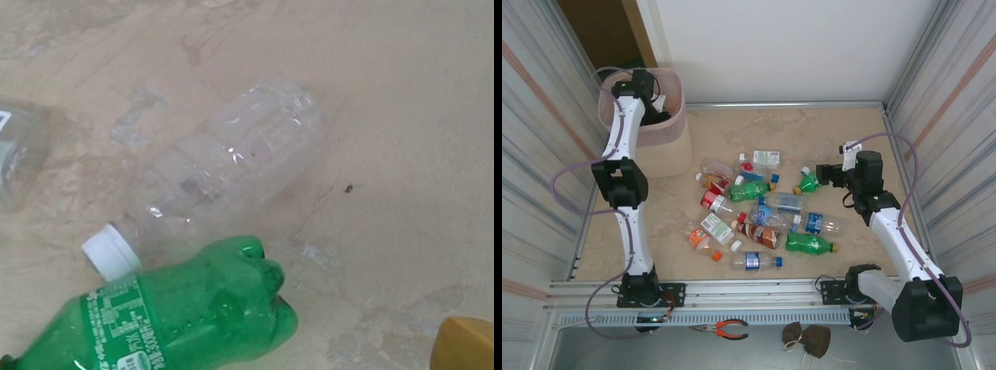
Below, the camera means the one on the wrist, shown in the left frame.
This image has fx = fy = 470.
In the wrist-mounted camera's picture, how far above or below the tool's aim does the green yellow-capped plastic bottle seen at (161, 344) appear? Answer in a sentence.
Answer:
In tool coordinates, the vertical delta from the gripper's pointing axis to the green yellow-capped plastic bottle seen at (161, 344) is 9.1 cm down.
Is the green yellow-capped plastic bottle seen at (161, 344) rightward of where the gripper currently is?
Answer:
No.
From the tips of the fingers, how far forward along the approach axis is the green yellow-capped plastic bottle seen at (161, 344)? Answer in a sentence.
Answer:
In the pointing direction, the distance still to close between the jaws and the green yellow-capped plastic bottle seen at (161, 344) is 8.2 cm.
